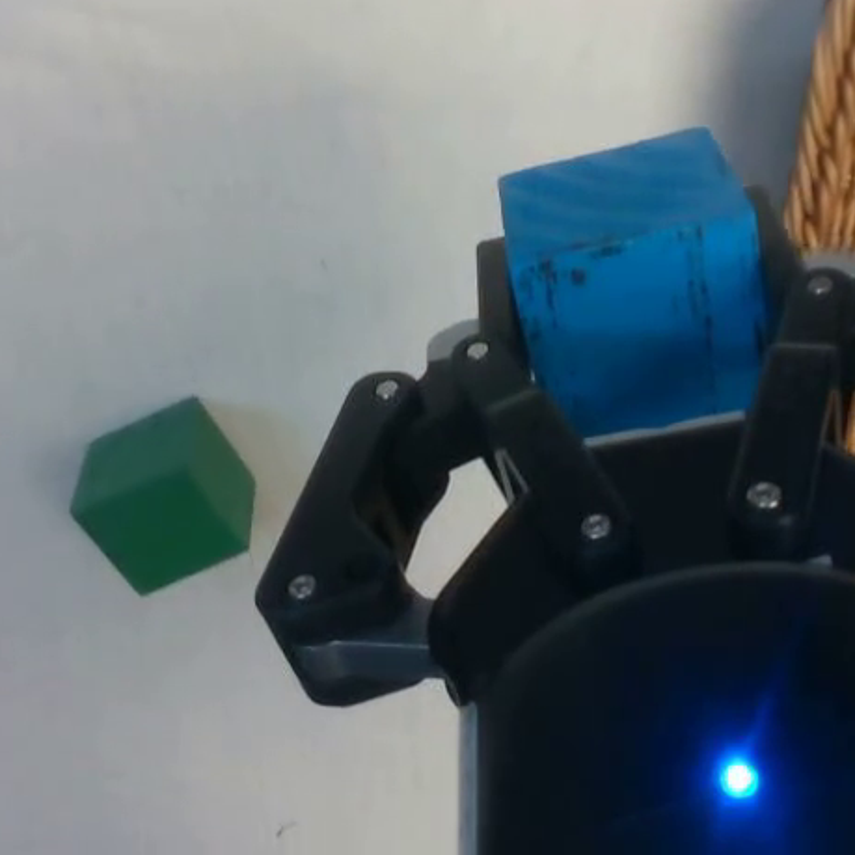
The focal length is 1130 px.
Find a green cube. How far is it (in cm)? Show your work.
Position in the image: (164, 496)
Endpoints: (88, 532), (243, 462)
Apparent span = √((243 − 88)² + (532 − 462)²) = 170 px
Actual span ≈ 6.9 cm
Depth = focal length × actual span ÷ apparent span = 1130 × 6.9 ÷ 170 = 45.9 cm
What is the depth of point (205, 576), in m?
0.52
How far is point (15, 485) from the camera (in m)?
0.48
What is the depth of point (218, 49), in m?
0.39
